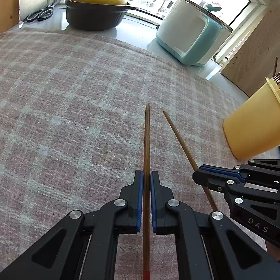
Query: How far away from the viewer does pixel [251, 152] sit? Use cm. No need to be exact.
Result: approximately 20 centimetres
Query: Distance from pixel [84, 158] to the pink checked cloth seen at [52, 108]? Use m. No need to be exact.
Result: approximately 0.08 metres
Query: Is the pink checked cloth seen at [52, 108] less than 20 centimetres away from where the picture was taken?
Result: yes
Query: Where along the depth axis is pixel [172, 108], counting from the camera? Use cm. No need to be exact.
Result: approximately 22 centimetres
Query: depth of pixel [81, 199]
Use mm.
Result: approximately 125 millimetres
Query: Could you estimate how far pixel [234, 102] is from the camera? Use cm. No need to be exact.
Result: approximately 33 centimetres
